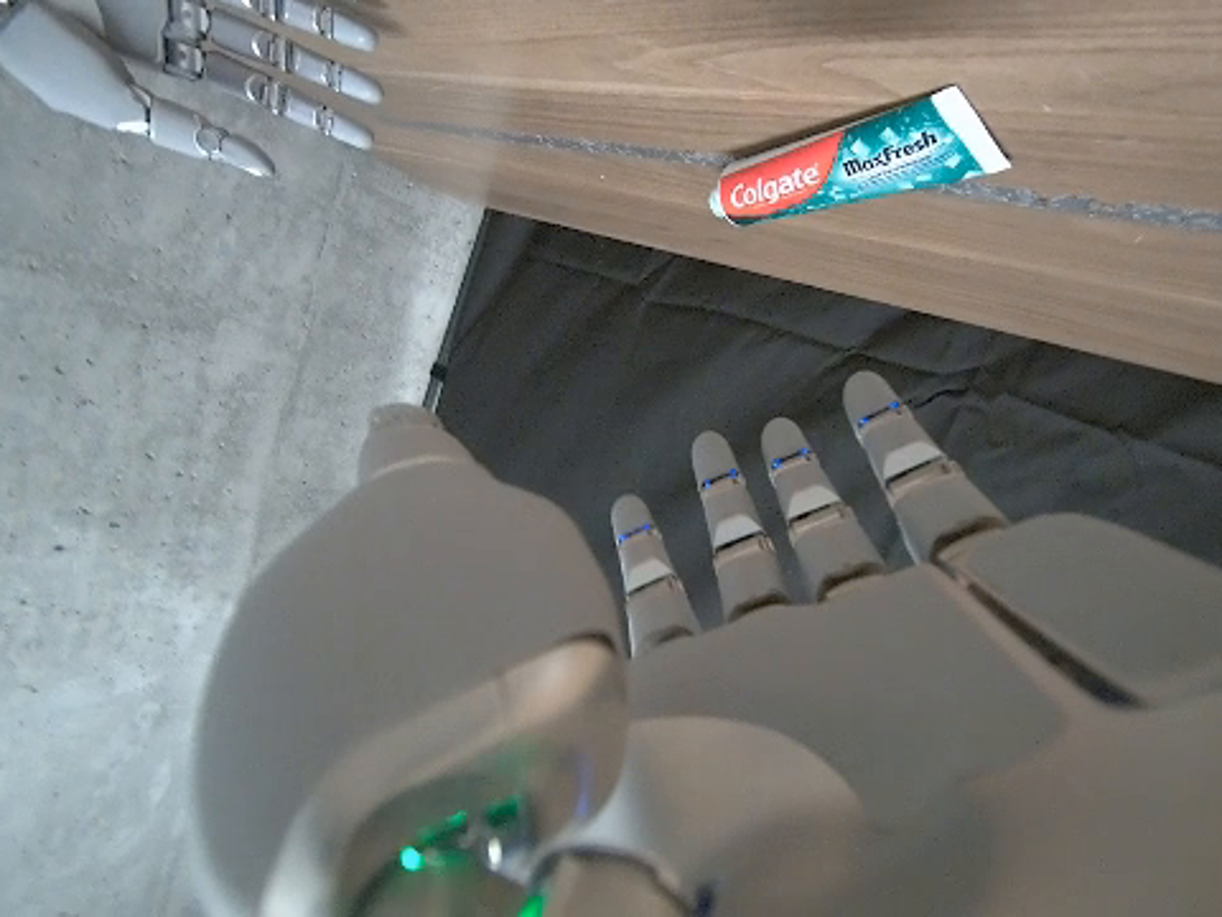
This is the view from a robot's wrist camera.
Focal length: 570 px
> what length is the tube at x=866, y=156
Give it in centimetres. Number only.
16.0
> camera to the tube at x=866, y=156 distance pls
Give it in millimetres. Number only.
285
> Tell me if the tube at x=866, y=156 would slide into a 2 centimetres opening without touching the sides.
no
